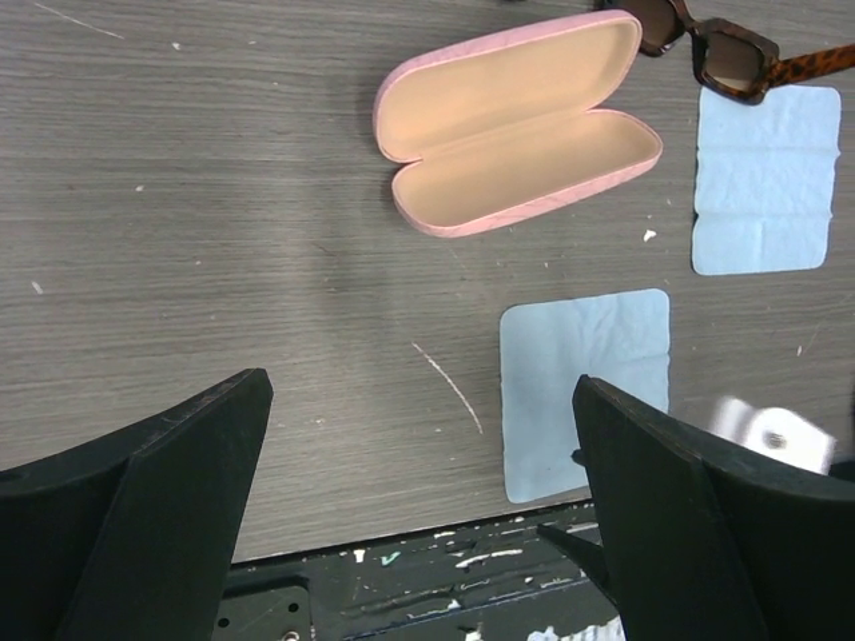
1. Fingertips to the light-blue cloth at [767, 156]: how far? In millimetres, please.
My estimate: 373mm.
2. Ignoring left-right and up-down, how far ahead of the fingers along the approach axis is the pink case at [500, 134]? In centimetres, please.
I'd say 20.1cm.
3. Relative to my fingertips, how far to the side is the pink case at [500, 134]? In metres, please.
It comes to 0.044m right.
